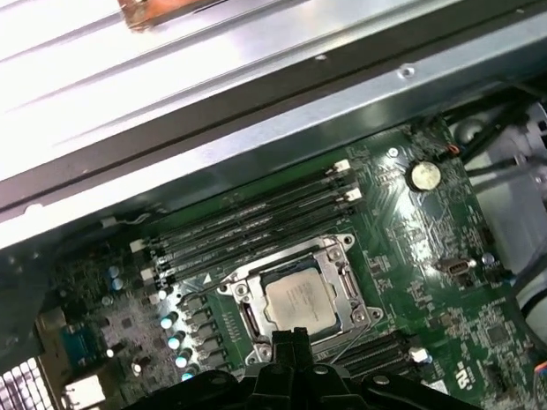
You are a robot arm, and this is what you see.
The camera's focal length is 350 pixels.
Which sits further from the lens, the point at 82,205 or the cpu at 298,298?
the cpu at 298,298
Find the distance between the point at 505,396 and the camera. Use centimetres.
~24.3 cm
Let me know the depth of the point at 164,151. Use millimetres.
~100 mm
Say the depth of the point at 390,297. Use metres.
~0.246 m
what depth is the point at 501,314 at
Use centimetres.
~24.5 cm
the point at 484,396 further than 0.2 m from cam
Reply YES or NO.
YES
